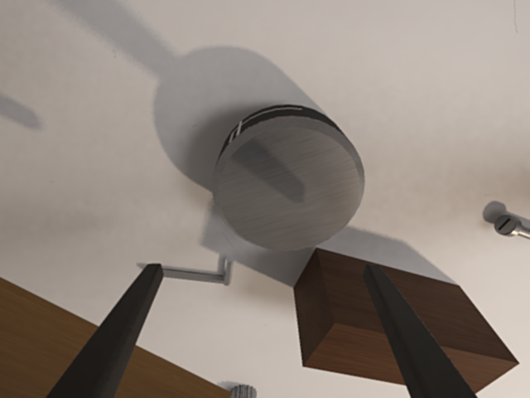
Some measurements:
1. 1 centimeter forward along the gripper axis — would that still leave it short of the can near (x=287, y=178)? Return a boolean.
true
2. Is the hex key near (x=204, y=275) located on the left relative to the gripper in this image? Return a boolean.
true
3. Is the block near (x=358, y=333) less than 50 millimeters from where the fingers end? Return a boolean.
false
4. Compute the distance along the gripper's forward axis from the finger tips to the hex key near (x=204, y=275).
6.0 centimeters
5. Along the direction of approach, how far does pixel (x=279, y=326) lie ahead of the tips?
6.4 centimeters
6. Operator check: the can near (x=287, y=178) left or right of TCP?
right
